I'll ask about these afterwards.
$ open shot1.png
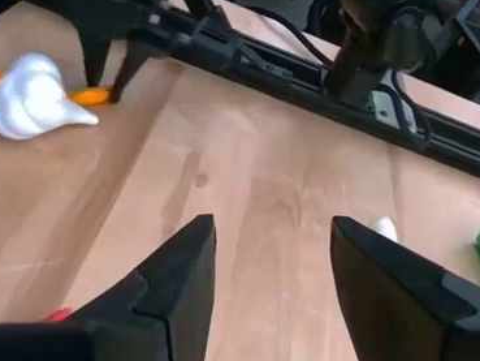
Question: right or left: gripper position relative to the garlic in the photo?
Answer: Right

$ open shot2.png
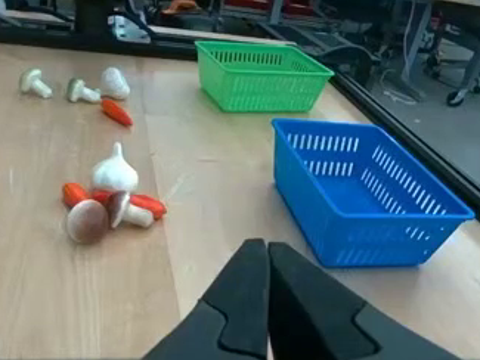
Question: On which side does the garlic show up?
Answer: Left

